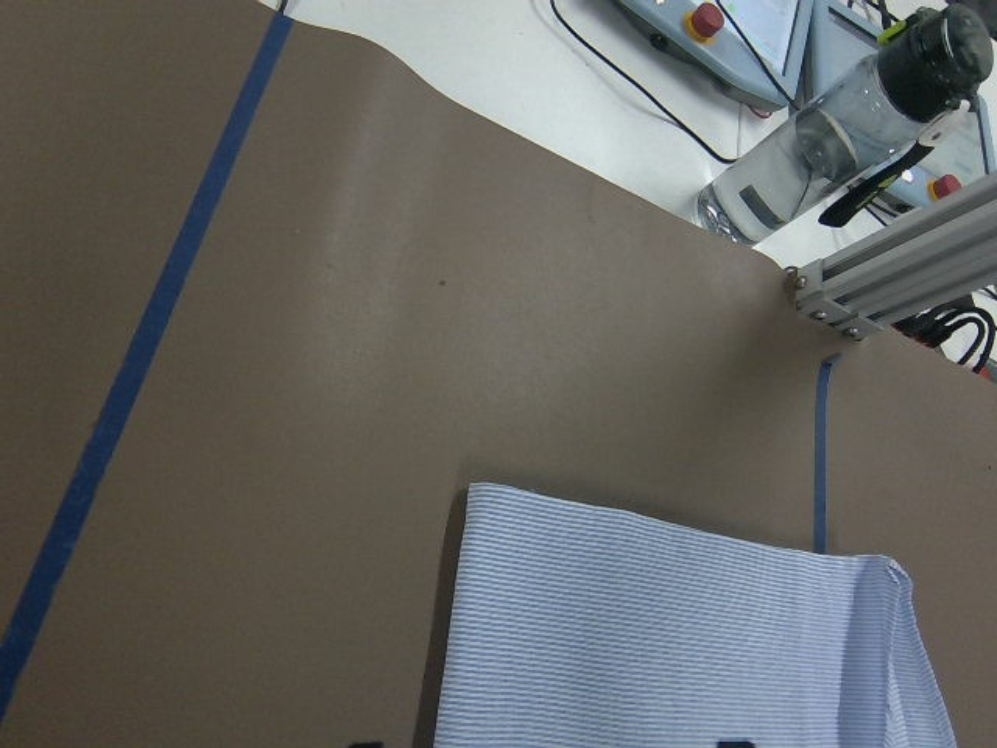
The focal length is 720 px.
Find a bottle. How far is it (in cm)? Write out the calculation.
Location: (874, 112)
Edge pixels: (819, 95), (874, 165)
Span in the image = sqrt((874 - 819)^2 + (165 - 95)^2) = 89 px
Physical span: about 6.7 cm
Depth = focal length * physical span / span in the image = 720 * 6.7 / 89 = 54.2 cm
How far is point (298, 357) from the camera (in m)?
0.336
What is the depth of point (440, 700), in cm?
31.8
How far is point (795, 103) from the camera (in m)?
0.717
